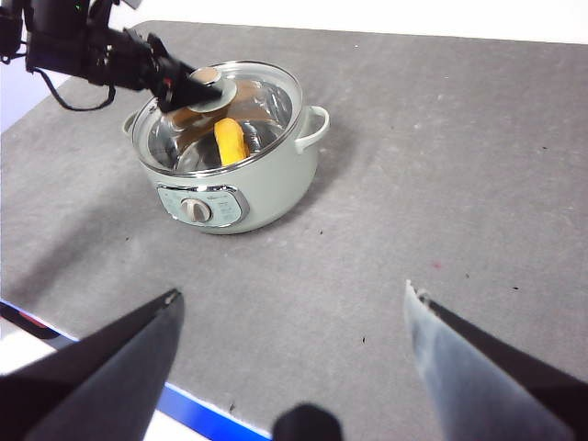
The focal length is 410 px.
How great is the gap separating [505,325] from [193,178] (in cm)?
38.7

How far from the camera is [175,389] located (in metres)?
0.473

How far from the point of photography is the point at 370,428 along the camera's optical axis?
0.413m

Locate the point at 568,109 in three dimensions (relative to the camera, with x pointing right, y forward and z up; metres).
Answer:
(0.403, 0.628, 0.165)

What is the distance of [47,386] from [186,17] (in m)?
1.149

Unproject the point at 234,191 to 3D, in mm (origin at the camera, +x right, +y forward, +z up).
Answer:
(-81, 501, 33)

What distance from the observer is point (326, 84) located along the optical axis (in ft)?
2.565

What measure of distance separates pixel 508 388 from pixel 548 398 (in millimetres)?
10

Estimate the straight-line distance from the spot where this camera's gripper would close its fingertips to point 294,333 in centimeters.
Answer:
37.9

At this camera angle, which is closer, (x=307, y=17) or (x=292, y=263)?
(x=292, y=263)

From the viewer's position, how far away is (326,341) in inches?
18.69

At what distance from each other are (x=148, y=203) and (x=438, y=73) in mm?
549

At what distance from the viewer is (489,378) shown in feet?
0.288

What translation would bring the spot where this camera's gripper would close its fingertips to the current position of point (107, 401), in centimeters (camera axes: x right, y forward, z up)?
(-4.1, -3.8, -0.8)

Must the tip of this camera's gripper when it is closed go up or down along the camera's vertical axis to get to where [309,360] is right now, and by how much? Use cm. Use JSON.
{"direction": "down", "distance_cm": 12.9}

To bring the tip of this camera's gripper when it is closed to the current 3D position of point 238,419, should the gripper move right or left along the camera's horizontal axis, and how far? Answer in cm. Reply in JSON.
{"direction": "left", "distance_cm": 6.8}

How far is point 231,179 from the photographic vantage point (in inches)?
19.48

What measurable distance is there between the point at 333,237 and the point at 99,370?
489 mm

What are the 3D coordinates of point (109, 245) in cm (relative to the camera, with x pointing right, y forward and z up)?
(-28.8, 62.6, -4.0)

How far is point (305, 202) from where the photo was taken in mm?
612

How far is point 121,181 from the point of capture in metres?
0.712

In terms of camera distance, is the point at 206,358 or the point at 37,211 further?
the point at 37,211

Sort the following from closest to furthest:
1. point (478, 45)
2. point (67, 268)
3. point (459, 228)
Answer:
point (459, 228)
point (67, 268)
point (478, 45)

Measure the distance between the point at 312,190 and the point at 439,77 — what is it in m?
0.325

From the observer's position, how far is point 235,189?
50.2 centimetres

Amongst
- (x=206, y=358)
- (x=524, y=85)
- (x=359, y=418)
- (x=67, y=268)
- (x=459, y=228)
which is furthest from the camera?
(x=524, y=85)

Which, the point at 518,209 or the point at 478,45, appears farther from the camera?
the point at 478,45
